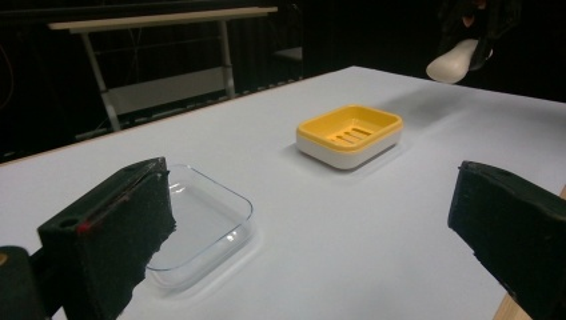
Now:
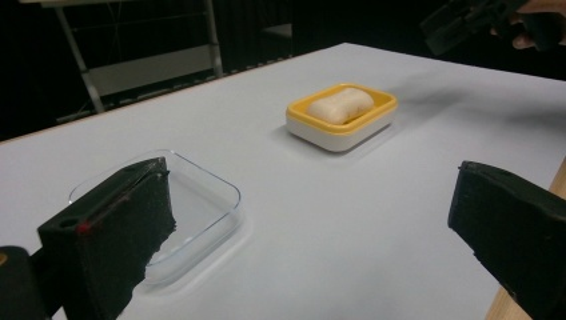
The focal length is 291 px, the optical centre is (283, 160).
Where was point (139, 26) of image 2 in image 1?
[157, 49]
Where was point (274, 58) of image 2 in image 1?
[285, 79]
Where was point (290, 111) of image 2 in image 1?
[300, 130]
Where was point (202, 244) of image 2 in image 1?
[216, 253]
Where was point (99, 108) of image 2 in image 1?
[115, 127]
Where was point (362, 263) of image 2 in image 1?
[367, 274]
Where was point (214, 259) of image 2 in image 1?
[226, 267]
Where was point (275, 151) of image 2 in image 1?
[285, 168]
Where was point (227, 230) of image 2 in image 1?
[239, 240]
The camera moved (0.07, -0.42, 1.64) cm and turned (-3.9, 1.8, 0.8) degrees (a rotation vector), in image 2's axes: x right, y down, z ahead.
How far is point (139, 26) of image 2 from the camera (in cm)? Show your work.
Same point in image 1: (157, 49)
Lens distortion: small
With the camera's turn undone = (157, 49) rotated by (3.9, -1.8, -0.8) degrees = (140, 26)
Disparity in x = 140 - 139 = 1 px, too small to triangulate
Estimated depth ≈ 173.2 cm
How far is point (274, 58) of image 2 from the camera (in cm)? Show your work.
Same point in image 1: (285, 79)
Lens distortion: small
With the camera's turn undone = (285, 79) rotated by (3.9, -1.8, -0.8) degrees = (275, 57)
Disparity in x = 275 - 274 = 1 px, too small to triangulate
Estimated depth ≈ 245.3 cm
